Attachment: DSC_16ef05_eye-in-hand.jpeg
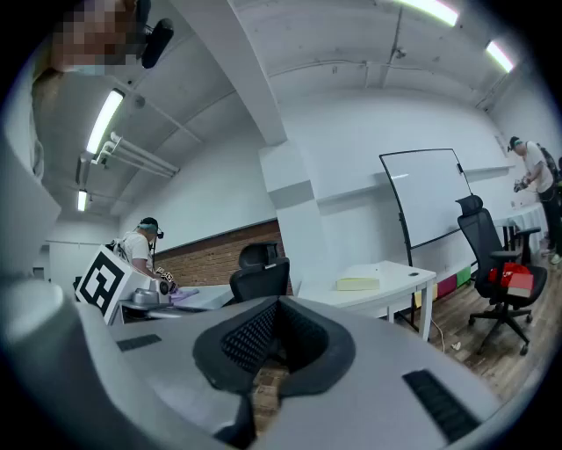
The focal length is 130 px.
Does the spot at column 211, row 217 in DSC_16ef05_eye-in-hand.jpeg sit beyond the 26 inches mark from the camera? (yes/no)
yes

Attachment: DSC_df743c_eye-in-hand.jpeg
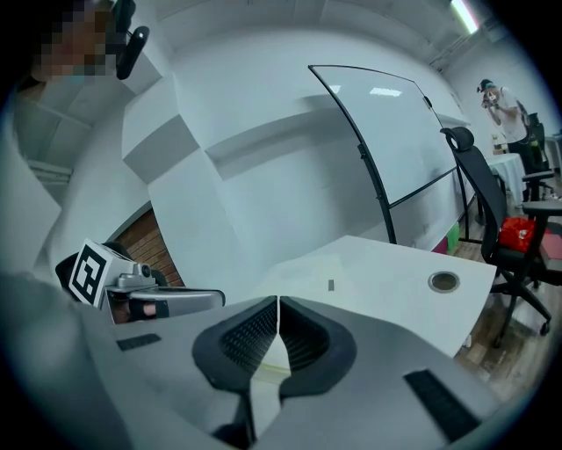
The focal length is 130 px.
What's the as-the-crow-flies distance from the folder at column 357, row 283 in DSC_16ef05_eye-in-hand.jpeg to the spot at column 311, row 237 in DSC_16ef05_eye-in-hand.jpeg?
Just about 24.4 inches.

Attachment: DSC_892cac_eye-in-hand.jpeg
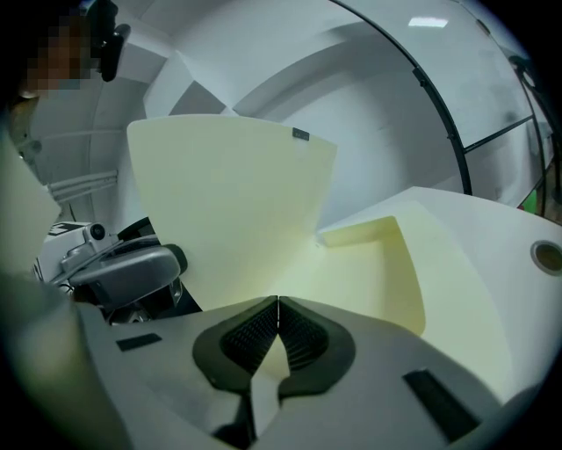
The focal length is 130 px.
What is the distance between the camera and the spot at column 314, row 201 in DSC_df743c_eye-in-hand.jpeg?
Roughly 31.1 inches from the viewpoint.

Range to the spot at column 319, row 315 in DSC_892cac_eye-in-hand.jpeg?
Estimated at 2.9 inches.

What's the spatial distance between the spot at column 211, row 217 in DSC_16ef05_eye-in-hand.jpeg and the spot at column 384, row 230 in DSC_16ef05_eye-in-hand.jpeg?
It comes to 79.2 inches.

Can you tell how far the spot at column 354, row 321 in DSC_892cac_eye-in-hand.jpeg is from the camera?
About 2.4 inches.

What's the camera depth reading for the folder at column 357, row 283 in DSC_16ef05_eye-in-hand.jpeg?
It's about 24.7 inches away.

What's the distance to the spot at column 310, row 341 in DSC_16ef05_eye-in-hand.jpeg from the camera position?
Roughly 2.6 inches.

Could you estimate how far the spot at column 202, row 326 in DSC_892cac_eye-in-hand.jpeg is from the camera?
Around 2.1 inches.

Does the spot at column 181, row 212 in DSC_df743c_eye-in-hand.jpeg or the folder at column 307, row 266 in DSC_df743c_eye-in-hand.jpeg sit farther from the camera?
That's the spot at column 181, row 212 in DSC_df743c_eye-in-hand.jpeg.

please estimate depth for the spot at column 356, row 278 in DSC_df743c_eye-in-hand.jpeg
Approximately 12.0 inches.

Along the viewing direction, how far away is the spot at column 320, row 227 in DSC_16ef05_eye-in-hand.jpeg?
The camera is 46.5 inches from the spot at column 320, row 227 in DSC_16ef05_eye-in-hand.jpeg.

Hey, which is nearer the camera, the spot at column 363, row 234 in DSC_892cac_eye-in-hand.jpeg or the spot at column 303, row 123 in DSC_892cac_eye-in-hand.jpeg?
The spot at column 363, row 234 in DSC_892cac_eye-in-hand.jpeg is closer to the camera.

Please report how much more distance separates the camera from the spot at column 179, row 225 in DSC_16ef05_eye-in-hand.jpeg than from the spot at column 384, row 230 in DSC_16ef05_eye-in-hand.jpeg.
About 22.8 inches.

